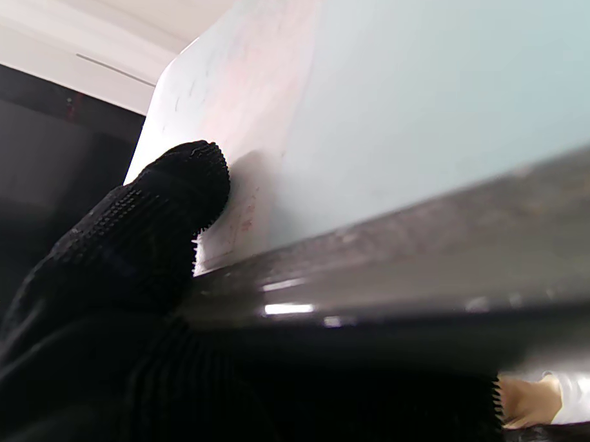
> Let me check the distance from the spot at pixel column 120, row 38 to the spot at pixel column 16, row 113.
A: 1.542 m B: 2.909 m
A
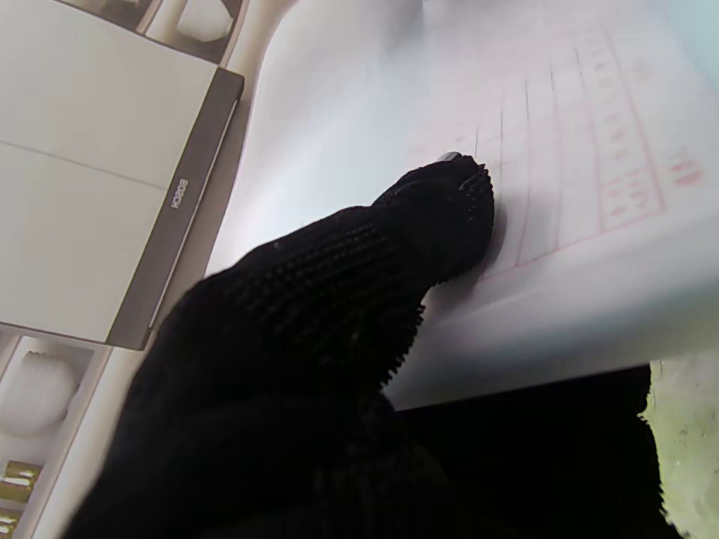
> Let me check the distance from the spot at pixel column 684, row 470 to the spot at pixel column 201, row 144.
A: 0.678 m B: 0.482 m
A
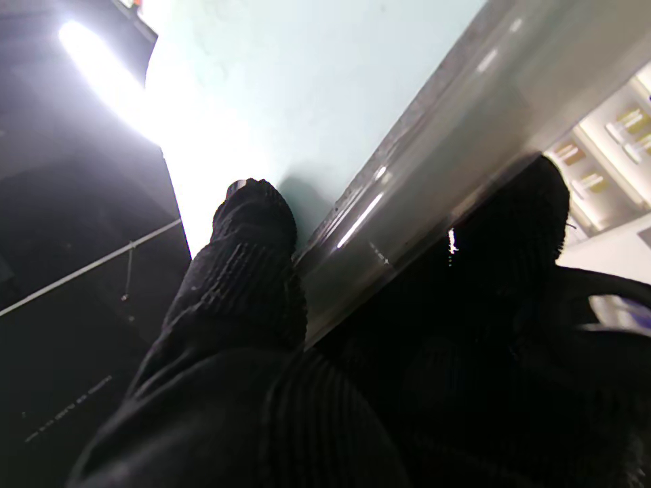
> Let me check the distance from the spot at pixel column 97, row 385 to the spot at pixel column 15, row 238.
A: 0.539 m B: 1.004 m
B
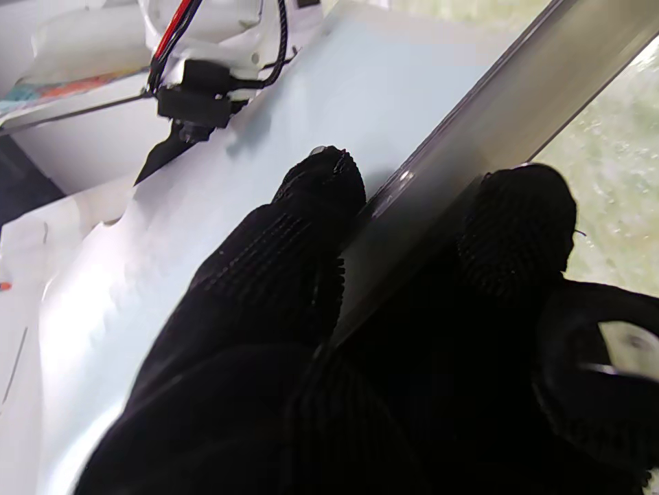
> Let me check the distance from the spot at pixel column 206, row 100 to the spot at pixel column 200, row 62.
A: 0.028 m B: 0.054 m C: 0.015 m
A
